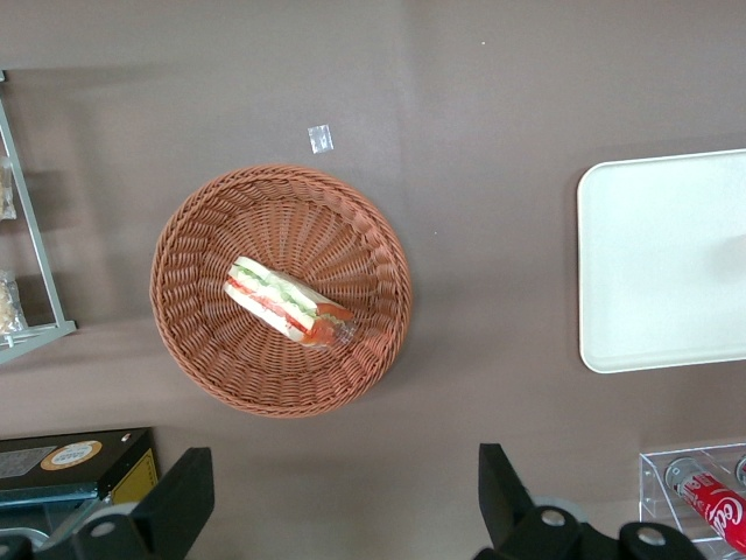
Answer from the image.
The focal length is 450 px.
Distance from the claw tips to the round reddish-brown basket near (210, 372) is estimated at 17 in.
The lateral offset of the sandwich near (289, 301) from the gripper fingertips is 3 in left.
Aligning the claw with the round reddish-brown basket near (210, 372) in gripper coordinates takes 7 in left and 4 in down.
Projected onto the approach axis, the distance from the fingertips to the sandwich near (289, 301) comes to 12 in.
